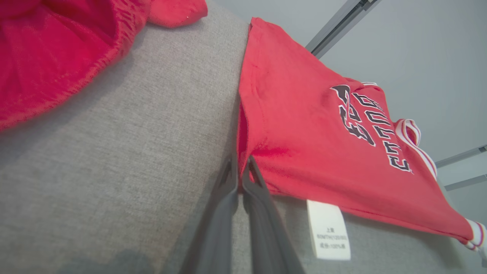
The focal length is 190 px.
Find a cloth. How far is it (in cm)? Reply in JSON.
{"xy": [66, 37], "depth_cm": 9.9}
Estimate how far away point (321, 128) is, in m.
0.186
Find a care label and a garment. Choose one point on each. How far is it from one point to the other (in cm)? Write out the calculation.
Care label: pixel (330, 242), depth ≈ 10.7 cm
Garment: pixel (340, 157), depth ≈ 16.9 cm
Difference across the image ≈ 5.6 cm
Depth difference = 16.9 − 10.7 = 6.2 cm
Straight-line distance = √(difference across the image² + depth difference²) = √(5.6² + 6.2²) = 8.4 cm
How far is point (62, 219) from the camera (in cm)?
7.4
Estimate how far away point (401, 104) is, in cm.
71.1
